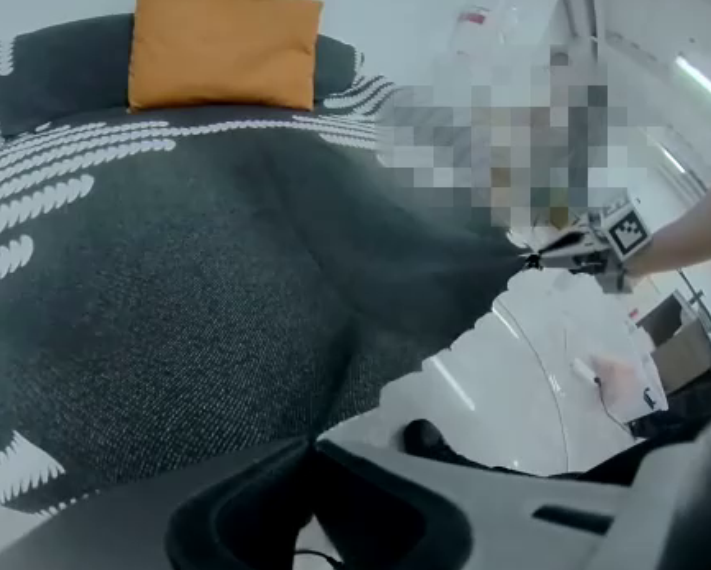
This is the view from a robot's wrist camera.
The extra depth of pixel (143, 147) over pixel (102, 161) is 5.2 cm.
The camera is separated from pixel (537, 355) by 91.6 cm.
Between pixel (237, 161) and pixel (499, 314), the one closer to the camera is pixel (237, 161).
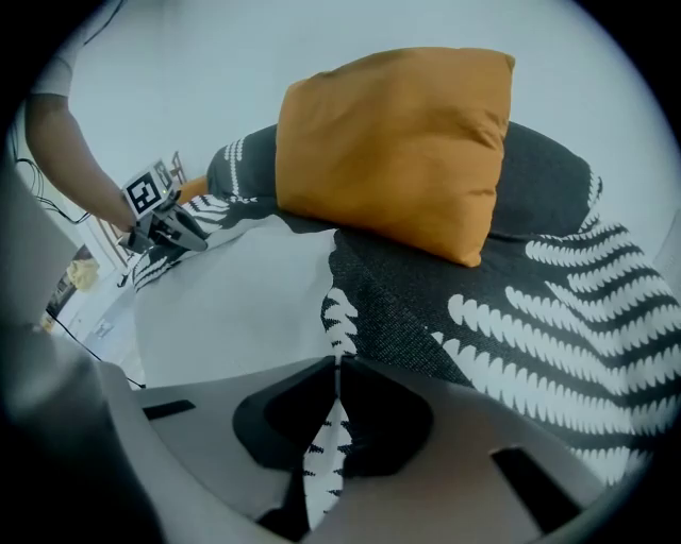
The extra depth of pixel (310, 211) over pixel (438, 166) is 17.8 cm.
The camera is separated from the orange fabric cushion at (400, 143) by 19.2 cm.
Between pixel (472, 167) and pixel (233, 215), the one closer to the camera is pixel (472, 167).
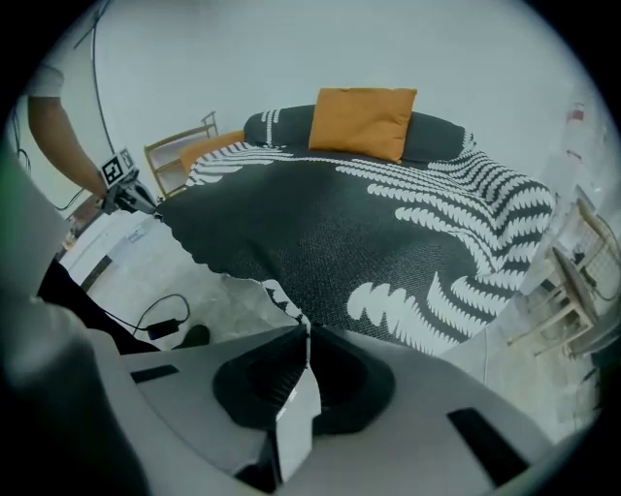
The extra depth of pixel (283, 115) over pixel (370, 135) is 25.9 cm.
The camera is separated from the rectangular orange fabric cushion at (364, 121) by 51.5 cm.
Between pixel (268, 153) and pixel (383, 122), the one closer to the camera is pixel (383, 122).
